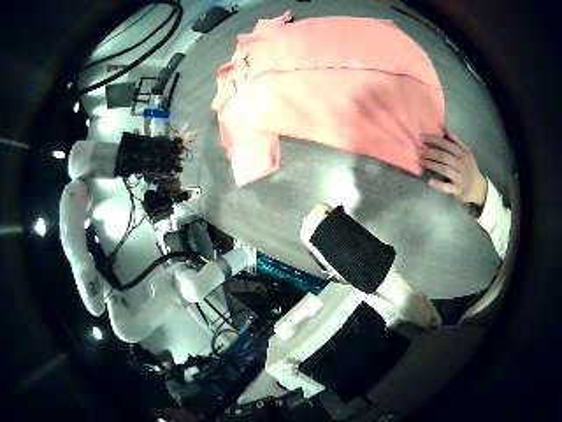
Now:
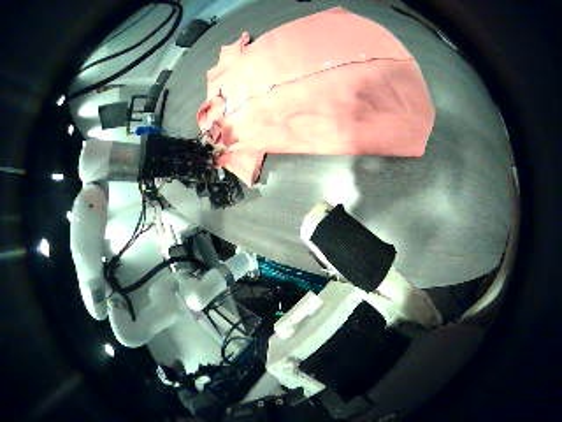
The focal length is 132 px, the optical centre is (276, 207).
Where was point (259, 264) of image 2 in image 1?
[257, 260]
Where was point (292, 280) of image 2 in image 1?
[291, 279]
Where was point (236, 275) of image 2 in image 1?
[234, 269]
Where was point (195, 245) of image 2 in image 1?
[191, 233]
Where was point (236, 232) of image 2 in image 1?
[236, 225]
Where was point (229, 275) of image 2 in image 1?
[227, 269]
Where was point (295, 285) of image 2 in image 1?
[294, 285]
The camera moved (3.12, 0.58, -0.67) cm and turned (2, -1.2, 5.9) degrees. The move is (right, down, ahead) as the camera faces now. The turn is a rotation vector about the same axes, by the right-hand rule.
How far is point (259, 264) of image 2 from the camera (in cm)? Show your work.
Same point in image 1: (257, 260)
Lens distortion: small
Corrected for the turn = (257, 260) rotated by (-2, 1.2, -5.9) degrees = (265, 267)
Disparity in x = 265 − 259 = 6 px, too small to triangulate
Depth by eye ≈ 54.7 cm
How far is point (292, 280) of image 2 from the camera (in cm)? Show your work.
Same point in image 1: (291, 279)
Lens distortion: too large to triangulate
Depth by eye ≈ 47.1 cm
